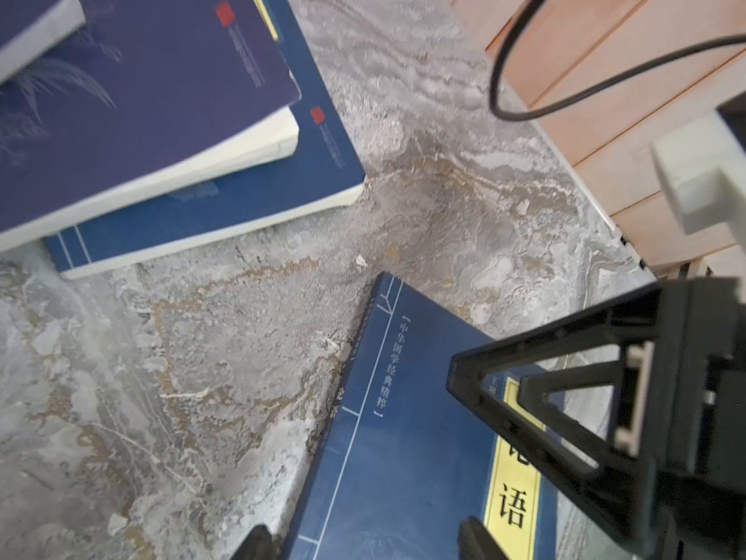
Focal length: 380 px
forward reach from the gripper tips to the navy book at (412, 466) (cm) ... 6.4
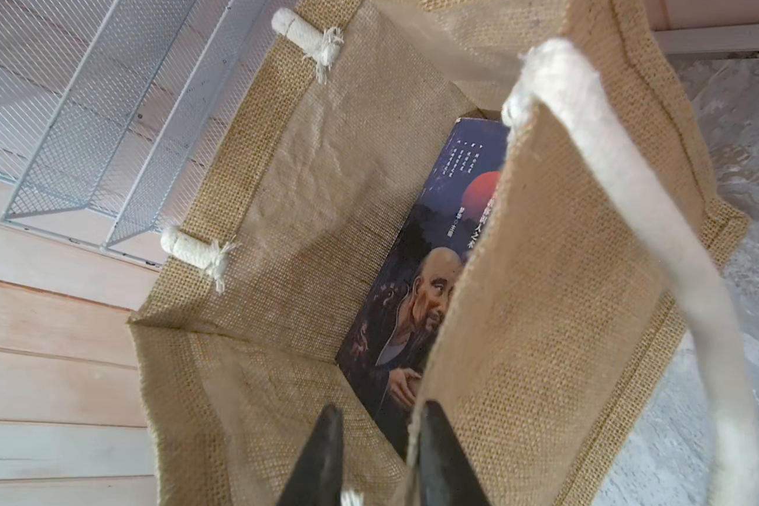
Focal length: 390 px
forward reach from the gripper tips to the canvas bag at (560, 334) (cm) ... 6.6
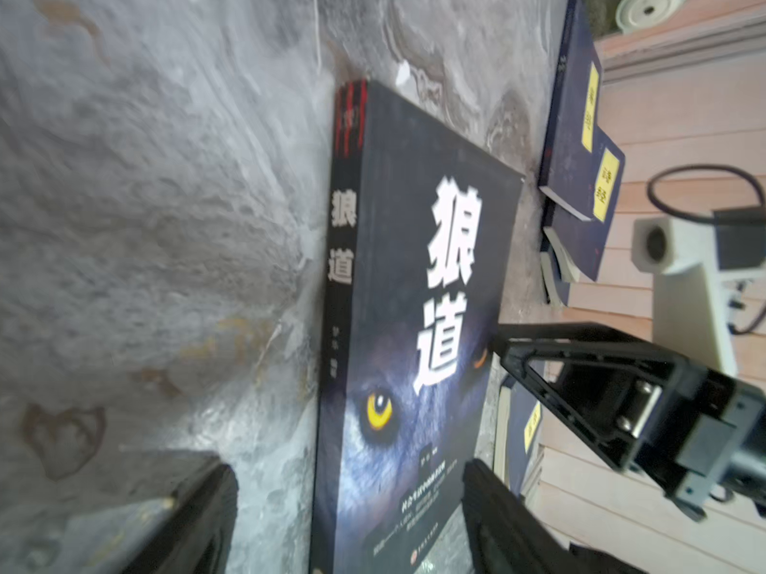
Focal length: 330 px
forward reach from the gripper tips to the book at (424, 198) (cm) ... 6.6
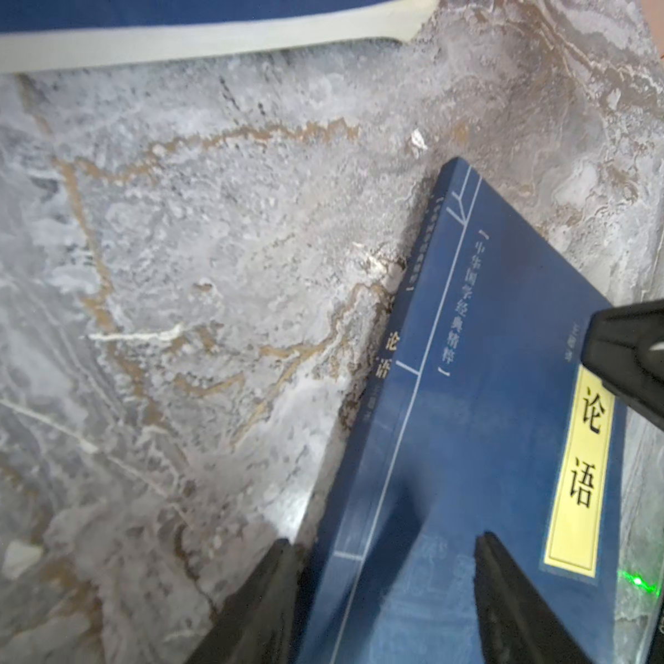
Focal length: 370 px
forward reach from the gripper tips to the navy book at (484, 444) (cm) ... 3.2
